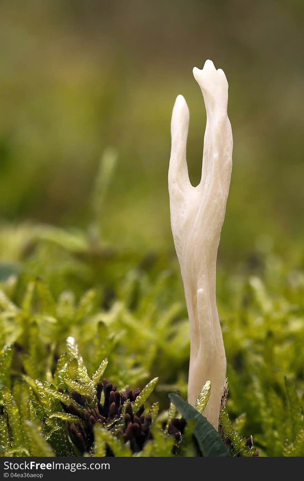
The distance of the spot at (197, 284) from the white mushroom near (203, 230) is about 0.9 cm.
Between the spot at (30, 346) and the spot at (204, 272), the greater distance from the camera belongs to the spot at (30, 346).
From the lens, the spot at (207, 370) is about 10.5 cm away.
The z-distance from the camera to the white mushroom is 10.2 cm.
From the lens, the spot at (197, 284) is about 10.4 cm away.
The segment joining the spot at (204, 272) and the spot at (30, 346) has a length of 4.9 cm.
